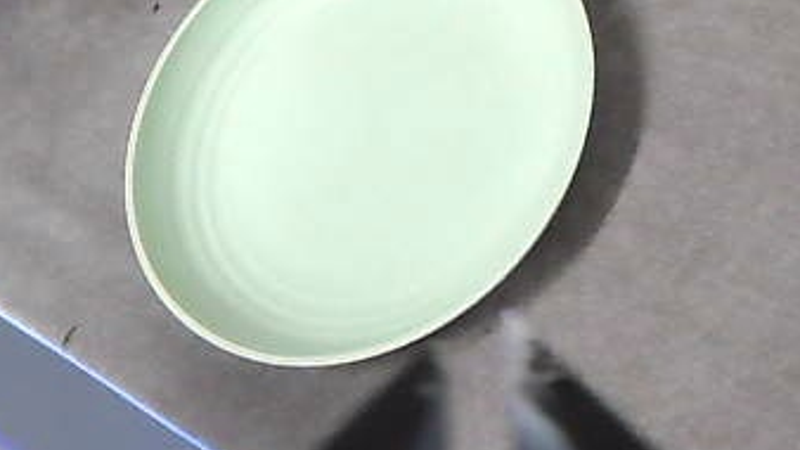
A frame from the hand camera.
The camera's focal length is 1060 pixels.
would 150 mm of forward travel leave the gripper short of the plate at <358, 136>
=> Yep.
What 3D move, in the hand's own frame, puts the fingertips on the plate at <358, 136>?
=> 50 mm left, 73 mm down and 288 mm forward.
